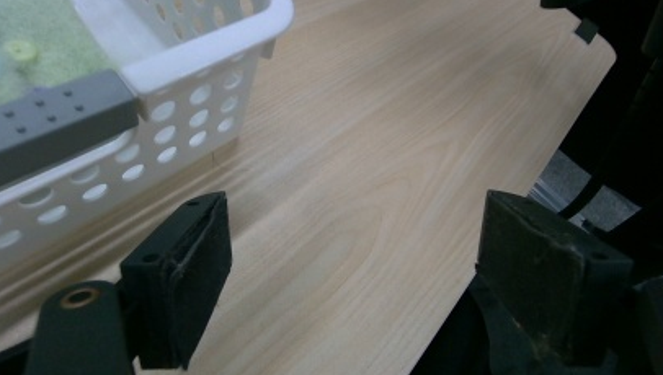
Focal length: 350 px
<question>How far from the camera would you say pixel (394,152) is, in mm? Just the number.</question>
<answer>217</answer>
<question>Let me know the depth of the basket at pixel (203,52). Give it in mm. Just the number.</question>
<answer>98</answer>
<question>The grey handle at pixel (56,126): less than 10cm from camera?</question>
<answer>yes</answer>
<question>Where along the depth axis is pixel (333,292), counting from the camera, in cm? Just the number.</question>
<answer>16.3</answer>
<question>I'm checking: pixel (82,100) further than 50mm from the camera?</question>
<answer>yes</answer>
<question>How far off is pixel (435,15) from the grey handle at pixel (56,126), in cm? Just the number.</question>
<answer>31.0</answer>
